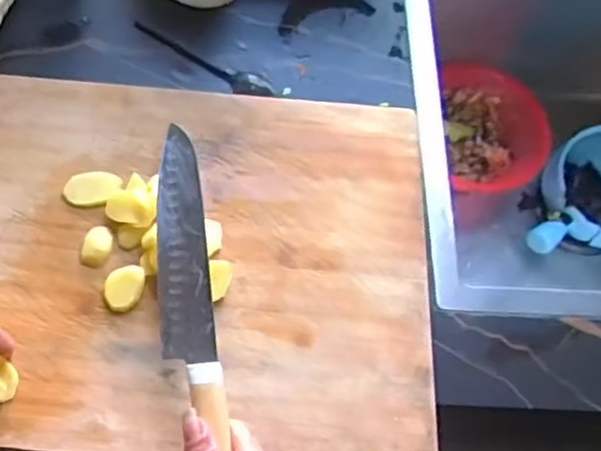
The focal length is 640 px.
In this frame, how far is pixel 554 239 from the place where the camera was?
89.3cm

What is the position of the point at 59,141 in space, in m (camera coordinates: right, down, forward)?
(-0.221, -0.078, 0.567)

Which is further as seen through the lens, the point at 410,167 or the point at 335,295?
the point at 410,167

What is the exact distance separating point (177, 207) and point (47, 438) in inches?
8.34

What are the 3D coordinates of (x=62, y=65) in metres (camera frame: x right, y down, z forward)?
(-0.236, -0.159, 0.617)

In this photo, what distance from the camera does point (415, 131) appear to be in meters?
0.68

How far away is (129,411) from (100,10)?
0.41 m

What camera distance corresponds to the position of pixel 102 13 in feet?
2.12

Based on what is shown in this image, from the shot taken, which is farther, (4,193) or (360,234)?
(360,234)

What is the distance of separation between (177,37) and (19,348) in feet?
1.16

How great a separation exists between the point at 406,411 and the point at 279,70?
1.139ft

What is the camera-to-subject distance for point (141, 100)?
60.3 centimetres

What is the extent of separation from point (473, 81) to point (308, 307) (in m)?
0.49

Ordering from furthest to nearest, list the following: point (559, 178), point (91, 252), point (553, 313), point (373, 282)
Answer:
point (559, 178) > point (553, 313) > point (373, 282) > point (91, 252)

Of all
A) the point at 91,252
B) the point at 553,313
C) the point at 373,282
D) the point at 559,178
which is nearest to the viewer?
the point at 91,252

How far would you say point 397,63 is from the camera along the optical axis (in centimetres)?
71.5

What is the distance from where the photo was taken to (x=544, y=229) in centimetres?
90.7

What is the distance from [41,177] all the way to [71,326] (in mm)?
143

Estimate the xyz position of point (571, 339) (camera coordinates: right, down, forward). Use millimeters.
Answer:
(229, 106, 646)

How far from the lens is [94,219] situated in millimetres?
544

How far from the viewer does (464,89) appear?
37.24 inches

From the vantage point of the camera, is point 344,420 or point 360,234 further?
point 360,234

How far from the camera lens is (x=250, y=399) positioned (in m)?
0.52
